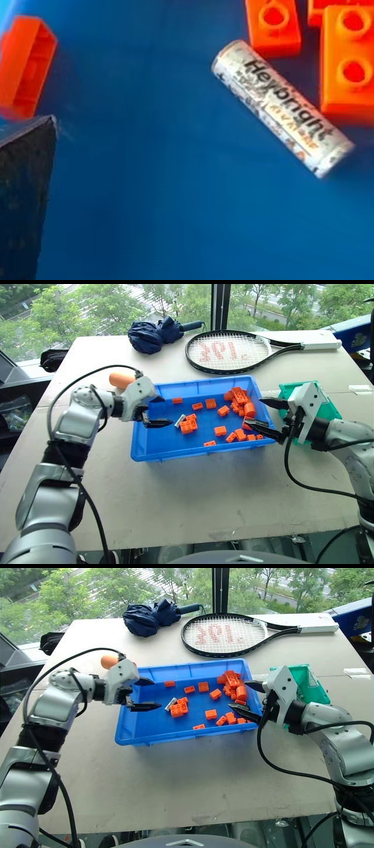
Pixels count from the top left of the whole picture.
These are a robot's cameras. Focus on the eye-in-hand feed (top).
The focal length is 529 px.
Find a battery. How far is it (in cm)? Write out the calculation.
Pixel: (284, 109)
Endpoints: (223, 48), (337, 163)
Span in the image = sqrt((337 - 223)^2 + (163 - 48)^2) = 162 px
True span: about 4.6 cm
Depth = focal length * true span / span in the image = 529 * 4.6 / 162 = 15.0 cm
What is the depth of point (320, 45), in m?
0.165
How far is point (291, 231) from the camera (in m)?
0.145
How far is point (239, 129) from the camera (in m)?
0.158
